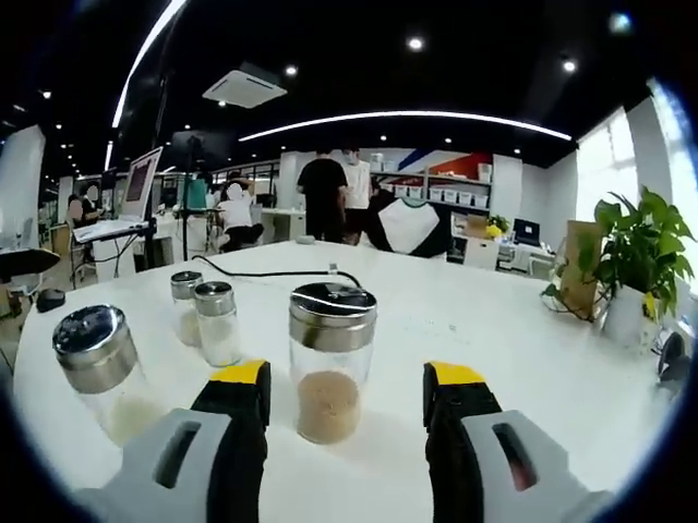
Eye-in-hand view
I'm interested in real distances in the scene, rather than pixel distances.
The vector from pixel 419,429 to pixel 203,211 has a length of 1.91m.
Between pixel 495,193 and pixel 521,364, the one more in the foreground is pixel 521,364.
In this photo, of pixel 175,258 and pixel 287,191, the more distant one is pixel 287,191.
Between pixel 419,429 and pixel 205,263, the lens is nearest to pixel 419,429.
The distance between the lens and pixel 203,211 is 1.54m.
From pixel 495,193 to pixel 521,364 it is 4.64m.
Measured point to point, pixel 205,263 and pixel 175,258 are 1.48m apart.
